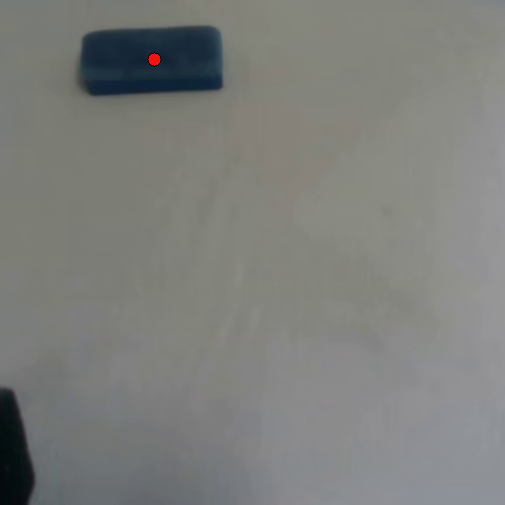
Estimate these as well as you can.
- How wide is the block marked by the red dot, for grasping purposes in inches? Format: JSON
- {"value_in": 2.1}
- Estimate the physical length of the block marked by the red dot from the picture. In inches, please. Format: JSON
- {"value_in": 4.3}
